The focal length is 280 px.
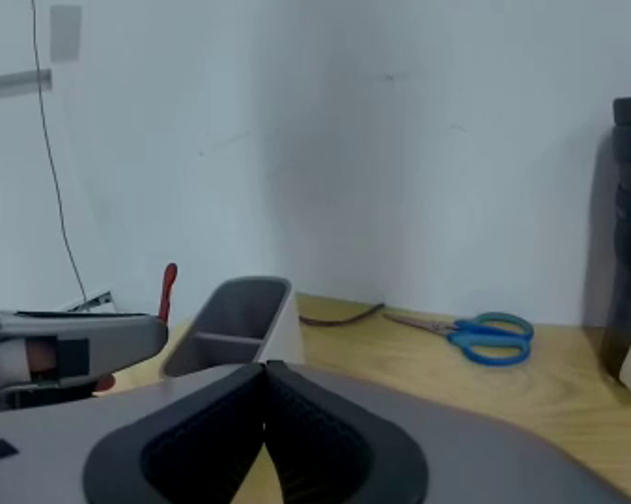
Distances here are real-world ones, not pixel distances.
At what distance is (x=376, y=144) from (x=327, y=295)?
21.2 centimetres

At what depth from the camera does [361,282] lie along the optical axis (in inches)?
13.87

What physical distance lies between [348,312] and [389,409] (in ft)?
0.918

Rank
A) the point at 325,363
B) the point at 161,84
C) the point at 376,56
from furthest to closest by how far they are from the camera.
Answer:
1. the point at 161,84
2. the point at 325,363
3. the point at 376,56

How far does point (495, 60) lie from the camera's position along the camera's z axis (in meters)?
0.184

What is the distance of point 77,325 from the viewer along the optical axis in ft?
0.368

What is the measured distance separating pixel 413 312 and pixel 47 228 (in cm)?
100.1

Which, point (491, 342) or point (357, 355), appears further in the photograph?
point (357, 355)

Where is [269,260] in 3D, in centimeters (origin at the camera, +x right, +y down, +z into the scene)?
(-7.0, 1.4, 43.2)

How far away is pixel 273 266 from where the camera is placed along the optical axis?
1.421 ft

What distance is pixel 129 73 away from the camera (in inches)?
17.95

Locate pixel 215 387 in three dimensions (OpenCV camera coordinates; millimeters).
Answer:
(-31, 45, 85)

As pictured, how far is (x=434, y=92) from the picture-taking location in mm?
222

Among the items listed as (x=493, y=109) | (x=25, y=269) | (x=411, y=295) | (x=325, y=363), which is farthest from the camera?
(x=25, y=269)

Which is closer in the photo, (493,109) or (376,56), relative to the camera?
(493,109)

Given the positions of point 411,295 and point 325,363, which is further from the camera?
point 411,295

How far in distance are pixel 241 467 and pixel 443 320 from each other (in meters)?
0.265

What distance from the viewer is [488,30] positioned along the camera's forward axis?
175 millimetres

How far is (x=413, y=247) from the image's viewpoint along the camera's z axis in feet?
0.972

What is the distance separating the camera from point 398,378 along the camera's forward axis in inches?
9.65

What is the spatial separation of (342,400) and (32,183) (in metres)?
1.036

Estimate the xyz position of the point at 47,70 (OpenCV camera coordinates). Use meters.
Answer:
(-0.836, -0.573, 0.539)

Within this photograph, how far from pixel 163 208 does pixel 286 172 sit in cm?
37.4
